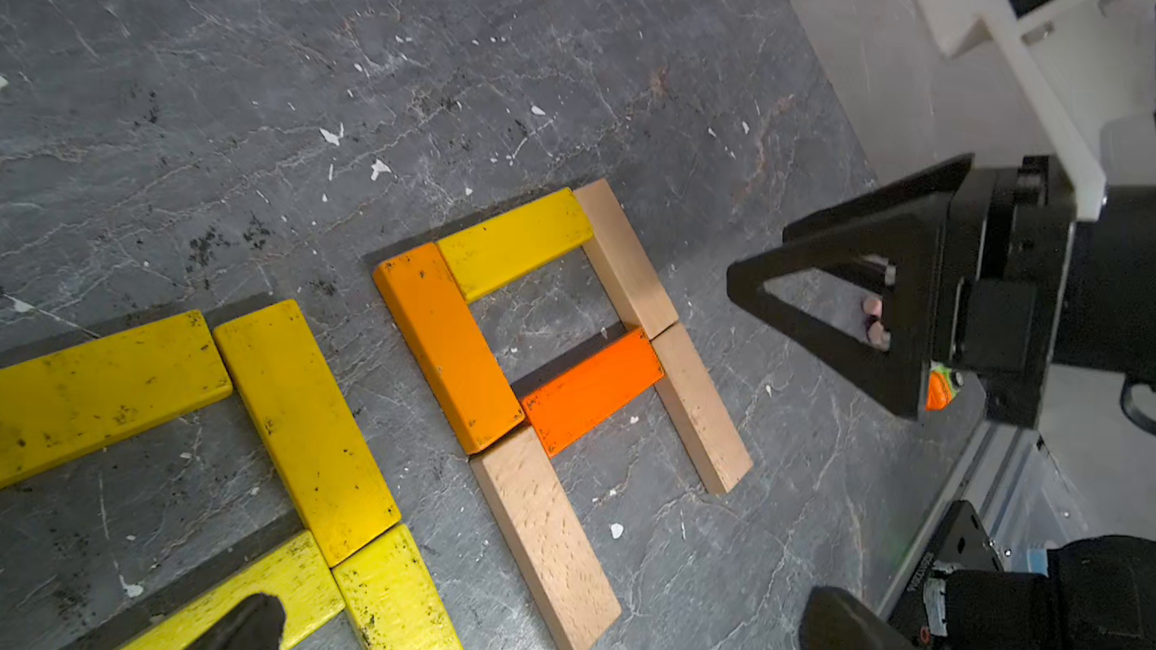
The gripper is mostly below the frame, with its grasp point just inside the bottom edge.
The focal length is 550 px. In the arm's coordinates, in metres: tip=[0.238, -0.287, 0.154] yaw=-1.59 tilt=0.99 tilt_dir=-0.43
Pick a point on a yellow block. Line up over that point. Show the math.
Yellow block: pixel (397, 612)
Going straight down, the gripper lands at: (365, 605)
Error right in the picture ≈ 0.011 m
Error up in the picture ≈ -0.002 m
Picture right, in the arm's axes = (cos(yaw), sin(yaw)) = (cos(-1.59), sin(-1.59)) = (-0.019, -1.000)
Picture up, in the arm's axes = (-sin(yaw), cos(yaw)) = (1.000, -0.019)
Move = error right × picture right + error up × picture up = 0.011 × (-0.019, -1.000) + (-0.002) × (1.000, -0.019) = (-0.002, -0.011) m
Goal = tip + move = (0.238, -0.287) + (-0.002, -0.011) = (0.236, -0.298) m
Length of the move = √((-0.002)² + (-0.011)²) = 0.011 m
Lined up before the move (within 0.02 m)? 0.011 < 0.02, so yes
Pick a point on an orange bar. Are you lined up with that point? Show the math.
Orange bar: pixel (582, 398)
Going straight down, the gripper lands at: (365, 605)
Error right in the picture ≈ 0.093 m
Error up in the picture ≈ 0.084 m
Picture right, in the arm's axes = (cos(yaw), sin(yaw)) = (cos(-1.59), sin(-1.59)) = (-0.019, -1.000)
Picture up, in the arm's axes = (-sin(yaw), cos(yaw)) = (1.000, -0.019)
Move = error right × picture right + error up × picture up = 0.093 × (-0.019, -1.000) + 0.084 × (1.000, -0.019) = (0.082, -0.095) m
Goal = tip + move = (0.238, -0.287) + (0.082, -0.095) = (0.320, -0.382) m
Length of the move = √(0.082² + (-0.095)²) = 0.125 m
Lined up (within 0.02 m)? 0.125 ≥ 0.02, so no
